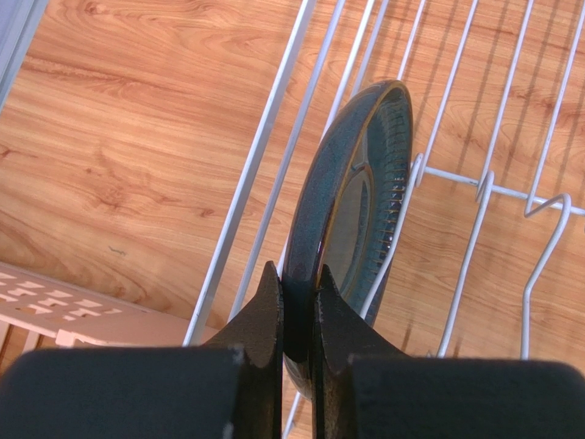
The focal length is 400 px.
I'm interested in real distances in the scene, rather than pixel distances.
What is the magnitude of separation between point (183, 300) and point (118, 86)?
0.523 ft

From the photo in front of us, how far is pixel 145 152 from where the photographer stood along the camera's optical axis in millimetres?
275

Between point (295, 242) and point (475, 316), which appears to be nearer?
point (295, 242)

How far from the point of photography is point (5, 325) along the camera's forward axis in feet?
0.88

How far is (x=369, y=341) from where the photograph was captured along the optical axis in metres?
0.08

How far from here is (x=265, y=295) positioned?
0.11 metres

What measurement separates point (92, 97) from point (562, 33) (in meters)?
0.32

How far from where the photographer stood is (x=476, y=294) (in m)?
0.23

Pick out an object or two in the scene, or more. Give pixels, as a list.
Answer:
- tine [415,169]
- grey plate [357,174]

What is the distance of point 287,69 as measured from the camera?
5.65 inches

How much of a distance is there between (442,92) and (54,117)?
0.889 feet

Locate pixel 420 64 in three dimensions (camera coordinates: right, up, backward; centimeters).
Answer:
(8.3, 10.1, -25.5)

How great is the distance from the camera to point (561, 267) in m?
0.23

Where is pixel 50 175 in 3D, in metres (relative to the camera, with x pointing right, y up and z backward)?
(-0.171, 0.031, -0.284)

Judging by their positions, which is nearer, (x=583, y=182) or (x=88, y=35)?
(x=583, y=182)

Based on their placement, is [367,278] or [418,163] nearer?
[367,278]

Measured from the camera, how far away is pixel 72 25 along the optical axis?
29.8cm

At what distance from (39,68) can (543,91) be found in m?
0.35
